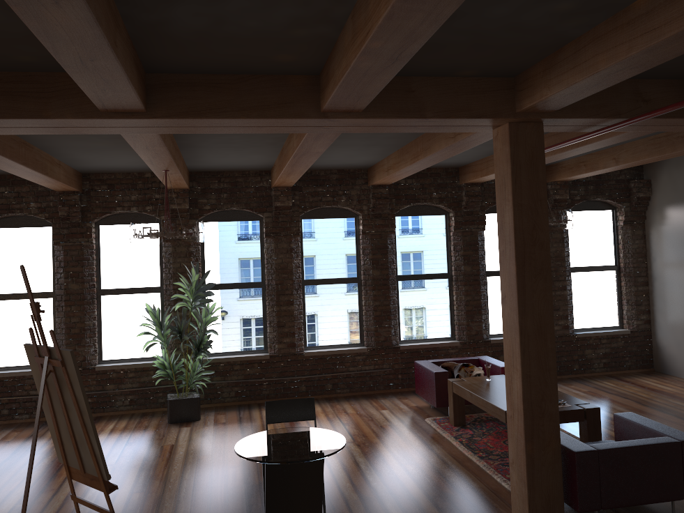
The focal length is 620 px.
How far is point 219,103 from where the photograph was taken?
416 centimetres

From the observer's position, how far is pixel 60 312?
862 cm

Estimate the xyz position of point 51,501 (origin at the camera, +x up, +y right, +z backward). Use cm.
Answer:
(-221, -262, -566)

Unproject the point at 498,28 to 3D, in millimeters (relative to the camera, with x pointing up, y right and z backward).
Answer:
(1312, 900, -3508)

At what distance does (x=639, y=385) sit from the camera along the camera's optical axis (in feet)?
30.5

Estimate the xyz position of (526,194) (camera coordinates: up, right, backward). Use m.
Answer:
(0.47, 1.40, -4.71)

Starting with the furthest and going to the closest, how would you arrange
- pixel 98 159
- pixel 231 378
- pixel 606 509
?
pixel 231 378, pixel 98 159, pixel 606 509

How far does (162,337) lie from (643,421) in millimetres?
5768

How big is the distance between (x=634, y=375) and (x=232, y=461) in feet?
22.1

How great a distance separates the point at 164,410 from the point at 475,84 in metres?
6.53

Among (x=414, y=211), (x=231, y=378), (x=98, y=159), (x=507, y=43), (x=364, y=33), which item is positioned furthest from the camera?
(x=414, y=211)

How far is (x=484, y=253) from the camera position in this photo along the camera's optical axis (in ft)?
32.5

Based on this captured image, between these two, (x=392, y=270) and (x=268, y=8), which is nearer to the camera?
(x=268, y=8)

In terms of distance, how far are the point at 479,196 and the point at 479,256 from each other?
3.09ft

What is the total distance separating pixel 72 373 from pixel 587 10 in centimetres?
388

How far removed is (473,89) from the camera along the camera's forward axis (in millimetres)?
4498

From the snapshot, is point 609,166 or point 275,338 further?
point 275,338

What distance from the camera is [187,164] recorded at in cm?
813

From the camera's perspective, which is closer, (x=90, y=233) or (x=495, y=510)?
(x=495, y=510)

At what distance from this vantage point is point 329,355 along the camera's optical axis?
365 inches

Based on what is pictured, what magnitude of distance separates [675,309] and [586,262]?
4.81ft

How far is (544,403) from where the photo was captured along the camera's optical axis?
473cm

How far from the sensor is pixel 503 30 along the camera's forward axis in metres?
3.53
